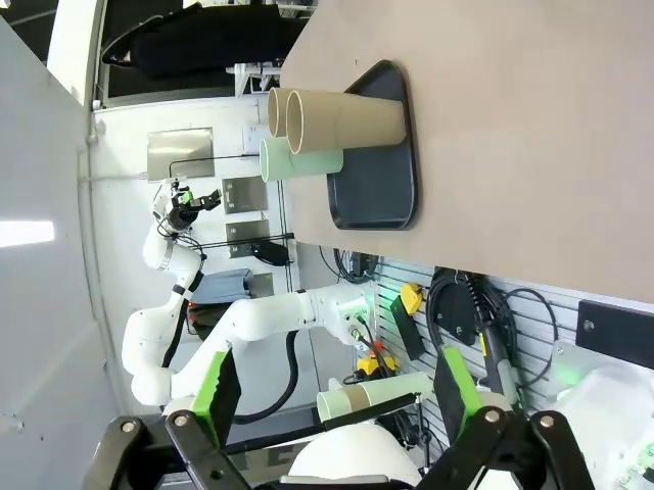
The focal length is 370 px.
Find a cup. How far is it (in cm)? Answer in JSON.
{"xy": [323, 119], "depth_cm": 44.3}
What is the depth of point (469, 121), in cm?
38.0
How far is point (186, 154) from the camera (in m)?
4.01
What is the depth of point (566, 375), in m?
0.42
